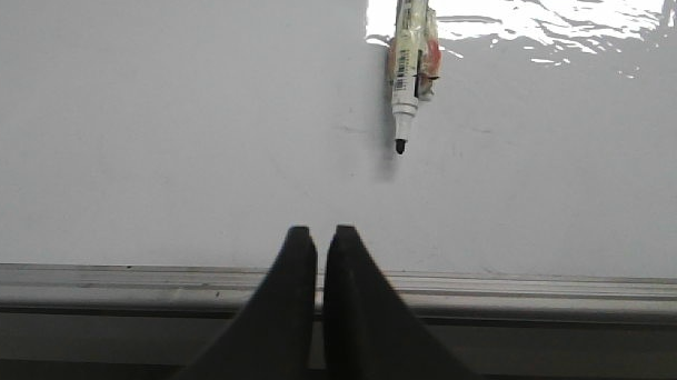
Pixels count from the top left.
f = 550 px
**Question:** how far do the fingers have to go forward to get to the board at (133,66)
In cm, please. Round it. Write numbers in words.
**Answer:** Twenty-two centimetres.

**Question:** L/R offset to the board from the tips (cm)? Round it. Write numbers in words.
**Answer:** Eleven centimetres left.

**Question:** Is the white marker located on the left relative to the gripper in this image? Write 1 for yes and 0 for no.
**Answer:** 0

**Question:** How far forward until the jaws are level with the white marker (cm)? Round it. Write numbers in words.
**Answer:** Nineteen centimetres.

